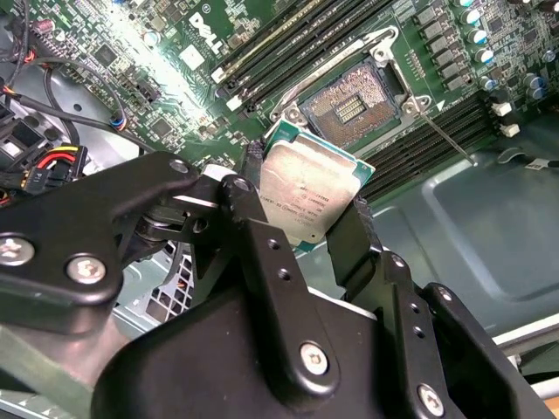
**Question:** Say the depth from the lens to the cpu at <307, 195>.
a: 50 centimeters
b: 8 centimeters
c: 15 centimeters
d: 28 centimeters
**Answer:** c

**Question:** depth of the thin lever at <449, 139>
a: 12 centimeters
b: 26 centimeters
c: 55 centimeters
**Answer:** b

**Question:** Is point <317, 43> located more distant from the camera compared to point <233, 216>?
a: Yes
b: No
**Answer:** a

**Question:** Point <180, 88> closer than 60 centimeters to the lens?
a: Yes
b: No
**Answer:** a

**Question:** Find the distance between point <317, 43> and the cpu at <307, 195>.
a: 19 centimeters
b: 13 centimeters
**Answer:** b

